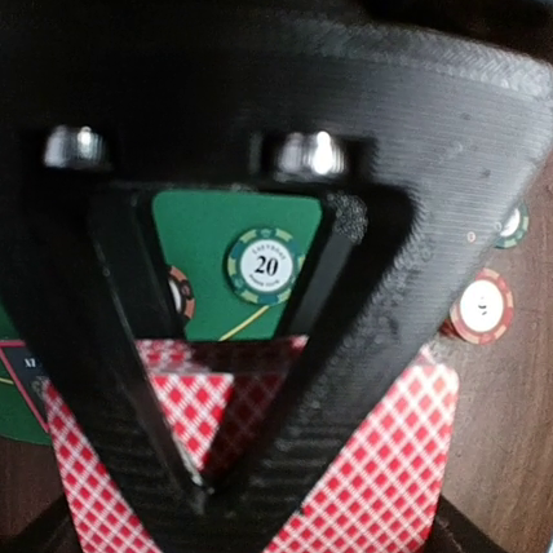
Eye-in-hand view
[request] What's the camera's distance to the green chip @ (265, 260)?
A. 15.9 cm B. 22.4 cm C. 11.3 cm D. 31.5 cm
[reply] B. 22.4 cm
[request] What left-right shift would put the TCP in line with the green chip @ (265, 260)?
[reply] right by 0.6 cm
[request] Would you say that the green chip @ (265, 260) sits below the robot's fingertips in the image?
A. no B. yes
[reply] A. no
